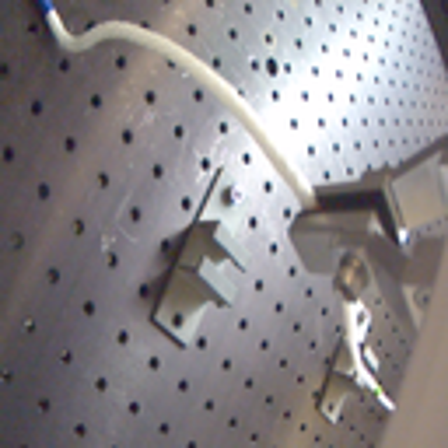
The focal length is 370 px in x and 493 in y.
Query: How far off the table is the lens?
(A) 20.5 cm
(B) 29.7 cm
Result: (A)
